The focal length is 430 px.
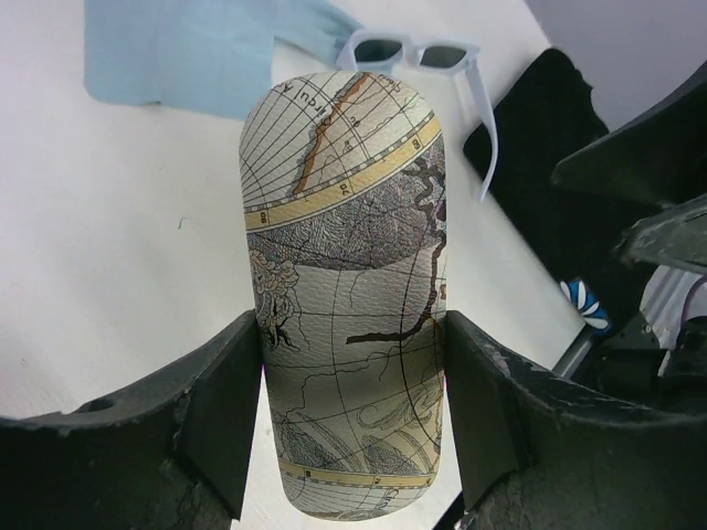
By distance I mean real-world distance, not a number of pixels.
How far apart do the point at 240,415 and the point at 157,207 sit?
228 mm

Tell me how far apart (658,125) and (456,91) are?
0.835 ft

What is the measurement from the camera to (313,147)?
0.368ft

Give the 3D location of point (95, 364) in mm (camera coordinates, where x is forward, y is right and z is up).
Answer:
(262, -163, -62)

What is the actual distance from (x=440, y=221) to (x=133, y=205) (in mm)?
242

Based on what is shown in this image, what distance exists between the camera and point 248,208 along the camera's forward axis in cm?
12.1

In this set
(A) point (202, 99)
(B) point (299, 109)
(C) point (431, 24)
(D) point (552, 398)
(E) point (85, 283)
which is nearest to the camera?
(D) point (552, 398)

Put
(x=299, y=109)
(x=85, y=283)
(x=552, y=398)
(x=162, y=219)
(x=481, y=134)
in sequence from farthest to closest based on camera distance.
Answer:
1. (x=481, y=134)
2. (x=162, y=219)
3. (x=85, y=283)
4. (x=299, y=109)
5. (x=552, y=398)

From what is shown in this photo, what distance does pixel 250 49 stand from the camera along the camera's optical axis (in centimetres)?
34.9

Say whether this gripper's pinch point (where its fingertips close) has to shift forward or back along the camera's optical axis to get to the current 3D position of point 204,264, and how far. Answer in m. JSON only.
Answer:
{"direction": "forward", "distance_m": 0.153}

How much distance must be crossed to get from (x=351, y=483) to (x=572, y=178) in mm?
198

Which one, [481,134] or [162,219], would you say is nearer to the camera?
[162,219]

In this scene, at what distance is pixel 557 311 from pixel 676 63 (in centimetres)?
34.7

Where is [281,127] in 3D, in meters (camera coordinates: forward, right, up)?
(0.114, -0.021, 0.036)

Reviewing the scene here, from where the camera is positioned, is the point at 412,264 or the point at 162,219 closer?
the point at 412,264

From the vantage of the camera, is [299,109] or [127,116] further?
[127,116]

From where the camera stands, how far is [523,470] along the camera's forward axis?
0.076 meters

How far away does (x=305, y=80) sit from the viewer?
113 mm

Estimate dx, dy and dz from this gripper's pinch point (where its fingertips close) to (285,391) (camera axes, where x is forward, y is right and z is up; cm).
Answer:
(-2.0, -2.0, -1.9)

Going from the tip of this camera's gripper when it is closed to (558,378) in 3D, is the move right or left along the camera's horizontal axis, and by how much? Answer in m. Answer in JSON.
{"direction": "right", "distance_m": 0.043}

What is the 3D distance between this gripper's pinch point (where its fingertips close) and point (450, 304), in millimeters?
256

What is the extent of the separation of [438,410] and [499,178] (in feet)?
1.103

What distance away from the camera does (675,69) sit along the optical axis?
51.9 cm

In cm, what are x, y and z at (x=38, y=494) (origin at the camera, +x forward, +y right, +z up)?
(4.7, -3.5, -2.5)

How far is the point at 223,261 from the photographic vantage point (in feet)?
1.013

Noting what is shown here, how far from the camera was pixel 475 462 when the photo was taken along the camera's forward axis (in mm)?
106

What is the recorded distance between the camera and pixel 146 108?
305mm
